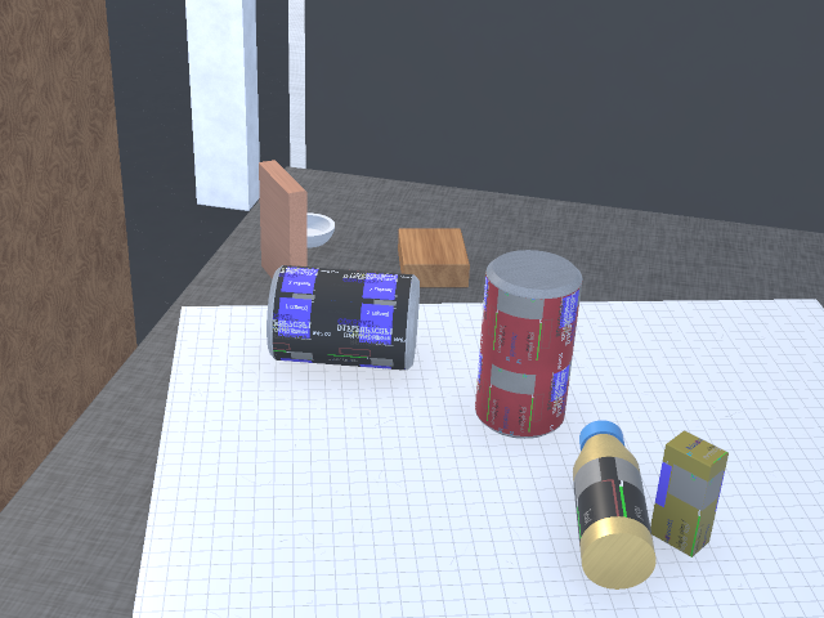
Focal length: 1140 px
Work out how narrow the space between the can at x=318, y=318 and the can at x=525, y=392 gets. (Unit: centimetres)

5.4

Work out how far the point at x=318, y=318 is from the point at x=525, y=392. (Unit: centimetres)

16.6

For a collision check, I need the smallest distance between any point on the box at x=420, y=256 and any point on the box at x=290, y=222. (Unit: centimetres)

8.6

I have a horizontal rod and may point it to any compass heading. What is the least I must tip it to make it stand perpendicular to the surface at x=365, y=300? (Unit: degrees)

52

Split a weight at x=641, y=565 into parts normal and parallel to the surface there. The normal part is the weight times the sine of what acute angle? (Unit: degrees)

0

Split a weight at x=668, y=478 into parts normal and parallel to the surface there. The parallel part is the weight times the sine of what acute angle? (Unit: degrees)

90

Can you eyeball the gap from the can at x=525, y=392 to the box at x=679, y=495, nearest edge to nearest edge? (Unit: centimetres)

11.0

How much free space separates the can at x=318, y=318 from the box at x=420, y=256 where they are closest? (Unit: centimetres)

9.1

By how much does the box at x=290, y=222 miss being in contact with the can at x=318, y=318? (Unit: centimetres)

5.0

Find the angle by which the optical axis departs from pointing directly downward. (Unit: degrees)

60

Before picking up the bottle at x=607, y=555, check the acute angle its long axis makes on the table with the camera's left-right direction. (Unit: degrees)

87

